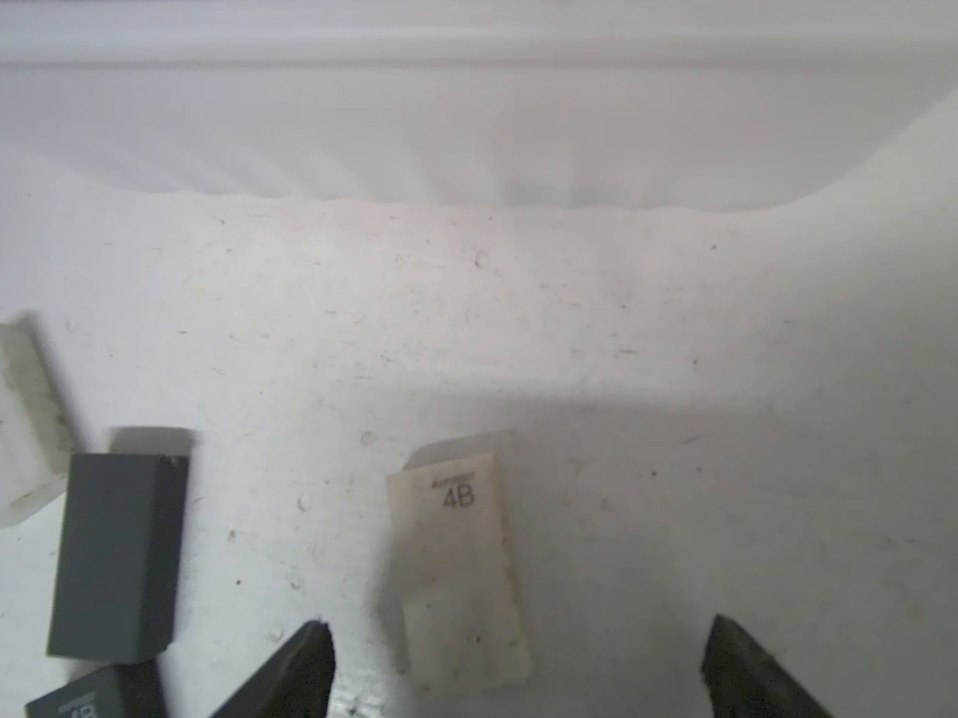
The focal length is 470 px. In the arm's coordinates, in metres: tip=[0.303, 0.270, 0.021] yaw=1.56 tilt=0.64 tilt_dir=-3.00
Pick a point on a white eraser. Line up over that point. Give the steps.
White eraser: pixel (460, 572)
Going straight down, the gripper lands at: (519, 640)
Error right in the picture ≈ -0.013 m
Error up in the picture ≈ 0.012 m
Picture right, in the arm's axes = (cos(yaw), sin(yaw)) = (cos(1.56), sin(1.56)) = (0.011, 1.000)
Picture up, in the arm's axes = (-sin(yaw), cos(yaw)) = (-1.000, 0.011)
Move = error right × picture right + error up × picture up = -0.013 × (0.011, 1.000) + 0.012 × (-1.000, 0.011) = (-0.012, -0.013) m
New position = tip + move = (0.303, 0.270) + (-0.012, -0.013) = (0.291, 0.257) m
Distance to move = √((-0.012)² + (-0.013)²) = 0.018 m
Lined up before moving (within 0.02 m)? 0.018 < 0.02, so yes
